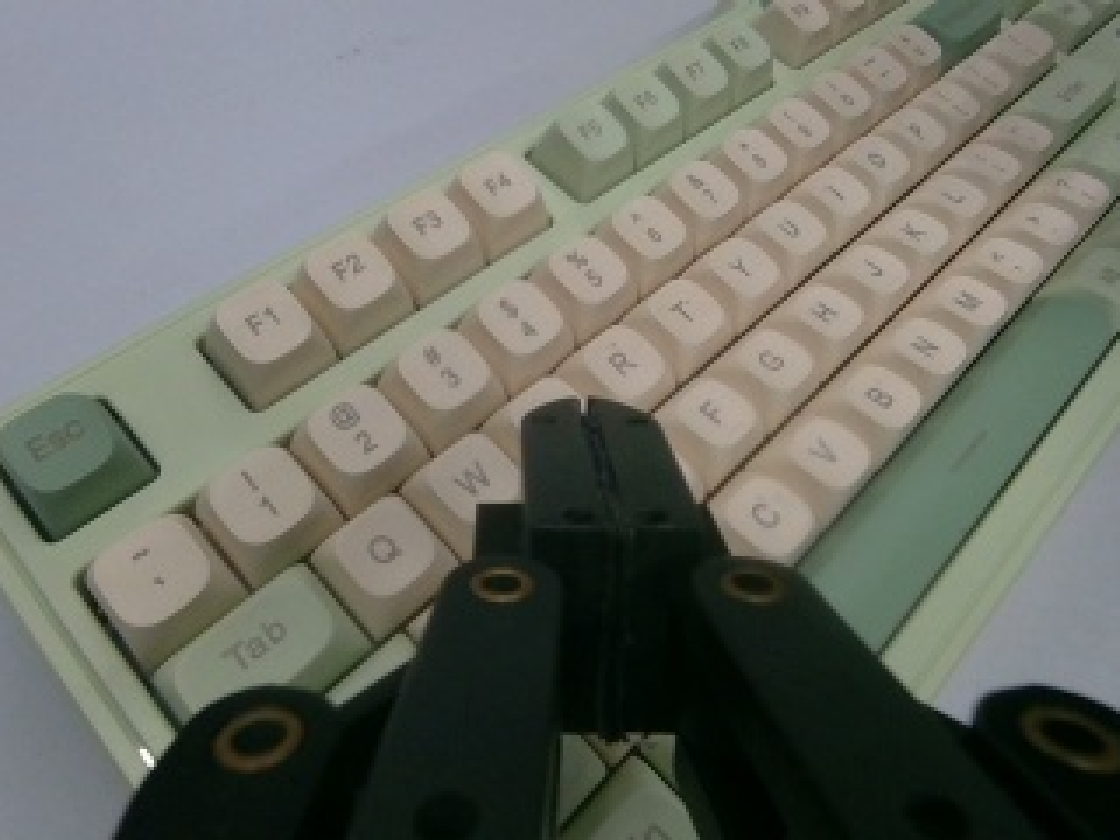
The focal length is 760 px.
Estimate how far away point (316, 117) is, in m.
0.226
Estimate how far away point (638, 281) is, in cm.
15.8
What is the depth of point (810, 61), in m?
0.209
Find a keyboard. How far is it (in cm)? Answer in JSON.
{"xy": [852, 239], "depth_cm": 17.8}
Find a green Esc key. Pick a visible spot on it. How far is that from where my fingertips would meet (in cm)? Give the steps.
Where the fingertips would meet: pixel (569, 471), depth ≈ 11.4 cm
Green Esc key: pixel (75, 463), depth ≈ 11.8 cm
Ahead = object depth − fingertip depth = 11.8 − 11.4 = 0.4 cm
Right of the fingertips ≈ -7.6 cm
Down from the fingertips ≈ -0.1 cm
Distance = √(ahead² + right² + down²) = √(0.4² + (-7.6)² + (-0.1)²) = 7.6 cm
